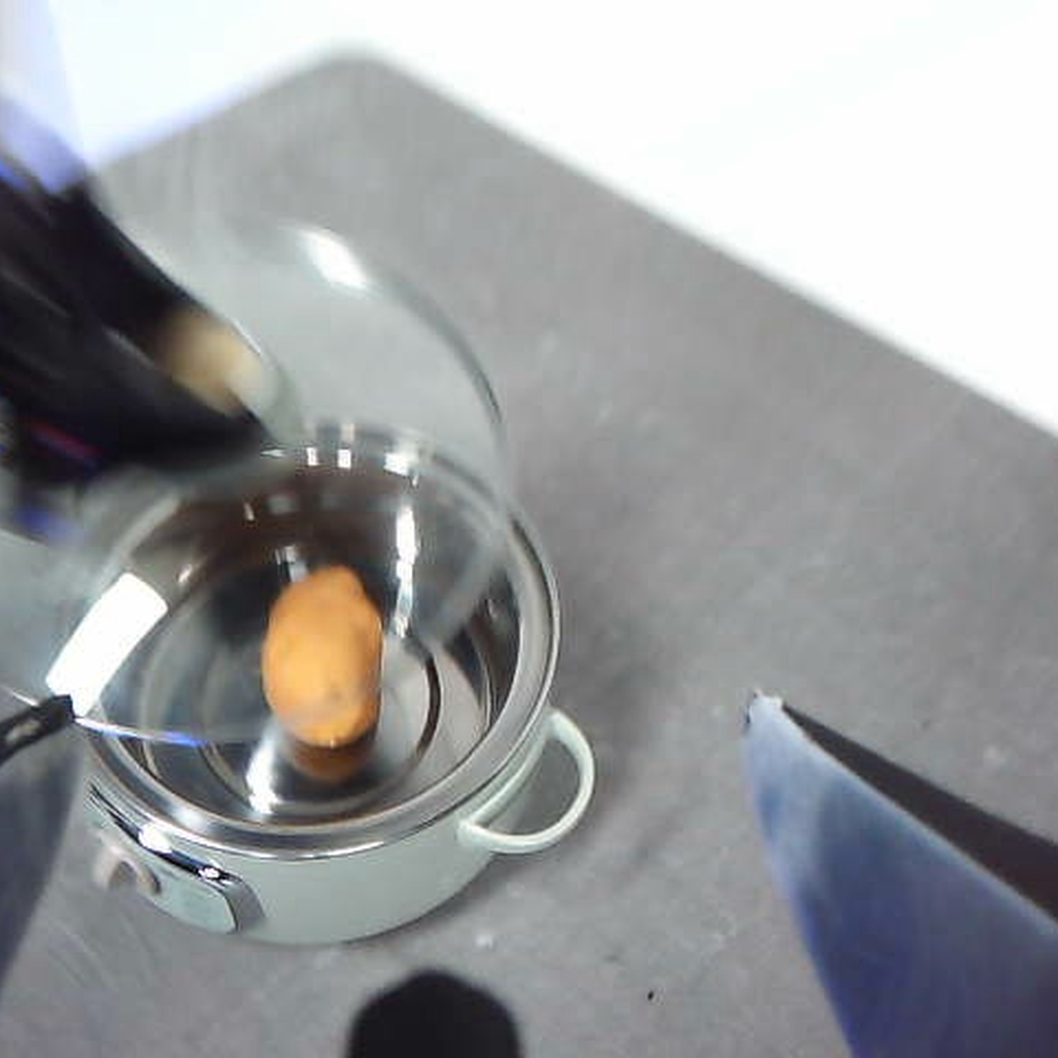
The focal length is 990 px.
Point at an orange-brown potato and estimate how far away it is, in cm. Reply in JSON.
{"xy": [325, 655], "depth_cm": 49.1}
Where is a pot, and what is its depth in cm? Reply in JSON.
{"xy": [360, 882], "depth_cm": 42.9}
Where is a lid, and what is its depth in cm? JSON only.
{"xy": [360, 373], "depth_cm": 75.9}
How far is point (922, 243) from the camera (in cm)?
73.8
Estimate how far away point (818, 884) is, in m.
0.113
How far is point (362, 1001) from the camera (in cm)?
49.6
